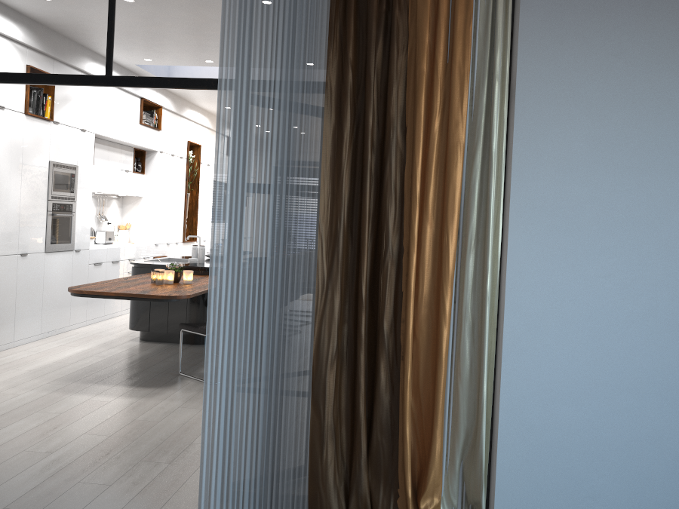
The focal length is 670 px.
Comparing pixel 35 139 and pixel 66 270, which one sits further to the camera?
pixel 66 270

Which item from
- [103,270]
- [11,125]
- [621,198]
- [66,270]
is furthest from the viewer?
[103,270]

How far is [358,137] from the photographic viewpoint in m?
2.99

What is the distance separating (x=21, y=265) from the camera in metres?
7.00

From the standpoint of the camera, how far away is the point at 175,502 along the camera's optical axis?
3446 mm

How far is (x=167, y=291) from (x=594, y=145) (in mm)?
3849

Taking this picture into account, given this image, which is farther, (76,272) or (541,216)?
(76,272)

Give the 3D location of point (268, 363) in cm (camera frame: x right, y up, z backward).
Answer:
(-33, -51, -317)

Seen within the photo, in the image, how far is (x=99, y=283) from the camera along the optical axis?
240 inches

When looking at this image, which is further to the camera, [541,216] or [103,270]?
[103,270]

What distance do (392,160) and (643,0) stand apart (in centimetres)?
133

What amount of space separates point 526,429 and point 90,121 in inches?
270

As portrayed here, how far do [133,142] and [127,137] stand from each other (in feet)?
0.67

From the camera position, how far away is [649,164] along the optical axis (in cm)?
294

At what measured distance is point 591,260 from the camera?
9.81 feet

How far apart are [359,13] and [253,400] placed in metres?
1.84

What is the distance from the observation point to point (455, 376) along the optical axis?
3.02 metres

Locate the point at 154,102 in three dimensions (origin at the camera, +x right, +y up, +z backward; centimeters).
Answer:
(-274, 226, -988)

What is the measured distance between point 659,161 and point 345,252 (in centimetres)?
146

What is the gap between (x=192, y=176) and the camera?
11.9m

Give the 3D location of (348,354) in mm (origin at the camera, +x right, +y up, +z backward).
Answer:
(43, -448, -3014)

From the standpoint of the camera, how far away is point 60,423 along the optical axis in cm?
461

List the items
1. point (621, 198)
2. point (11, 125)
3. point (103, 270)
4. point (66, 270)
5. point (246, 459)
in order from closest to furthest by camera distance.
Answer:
point (621, 198), point (246, 459), point (11, 125), point (66, 270), point (103, 270)
